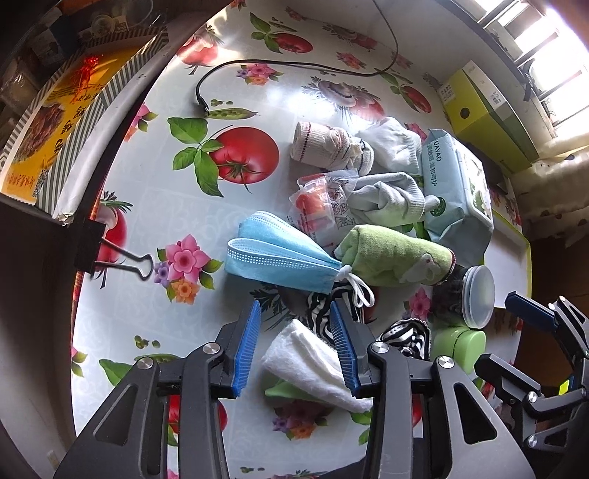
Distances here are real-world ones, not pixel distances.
- need distance point (x=203, y=267) to point (x=298, y=390)
- About 12.8 centimetres
- Can you tell how far the white folded cloth at pixel (x=313, y=365) is from the camera?
- About 15.0 centimetres
- Estimate how far from the lens the tabletop at pixel (x=146, y=205) is.
- About 17.3 centimetres
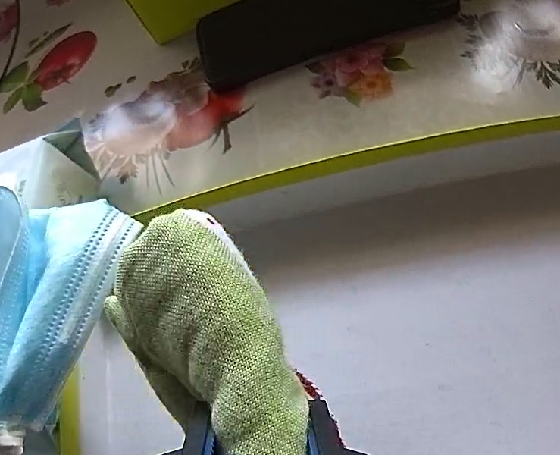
- need distance point (x=541, y=108) to the soft green sock at pixel (x=211, y=326)
- About 20.5 centimetres
- Can you tell how far the soft green sock at pixel (x=211, y=326) is from the camera?
- About 10.4 centimetres
- Estimate how far from the lens point (x=458, y=186) is.
- About 20.0 centimetres
